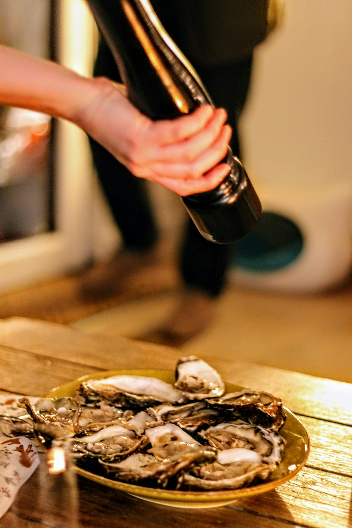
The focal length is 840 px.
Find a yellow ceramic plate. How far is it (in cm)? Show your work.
Location: (202, 498)
Edge pixels: (48, 396), (295, 472)
Apparent span = √((295 - 48)² + (472 - 396)²) = 258 px
Physical span ≈ 27.0 cm
Depth = focal length × physical span / apparent span = 840 × 27.0 / 258 = 87.9 cm
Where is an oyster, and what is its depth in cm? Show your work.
Location: (156, 466)
Edge pixels: (107, 473), (215, 457)
Apparent span = √((215 - 107)² + (473 - 457)²) = 109 px
Physical span ≈ 11.0 cm
Depth = focal length × physical span / apparent span = 840 × 11.0 / 109 = 84.8 cm
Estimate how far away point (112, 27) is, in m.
1.011
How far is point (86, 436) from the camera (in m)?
0.915
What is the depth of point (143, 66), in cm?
105.6
